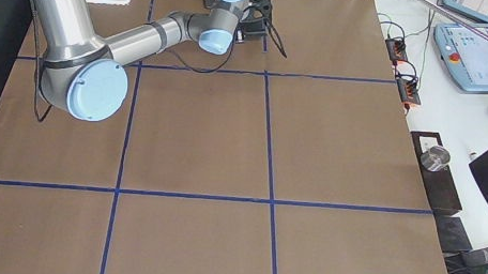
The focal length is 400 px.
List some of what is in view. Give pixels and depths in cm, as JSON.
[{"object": "metal cup", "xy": [437, 157], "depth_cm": 108.9}, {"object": "orange black connector strip", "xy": [409, 88], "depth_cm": 128.3}, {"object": "thin metal rod", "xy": [447, 12], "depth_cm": 150.8}]
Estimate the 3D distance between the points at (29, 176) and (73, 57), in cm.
52.7
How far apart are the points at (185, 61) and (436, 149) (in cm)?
76.0
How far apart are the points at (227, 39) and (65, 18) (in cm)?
42.4
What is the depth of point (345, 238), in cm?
95.7
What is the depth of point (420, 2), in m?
1.563
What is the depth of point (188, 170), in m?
1.054
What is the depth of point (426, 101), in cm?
130.2
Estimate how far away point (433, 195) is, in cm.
105.1
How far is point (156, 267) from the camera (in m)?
0.918
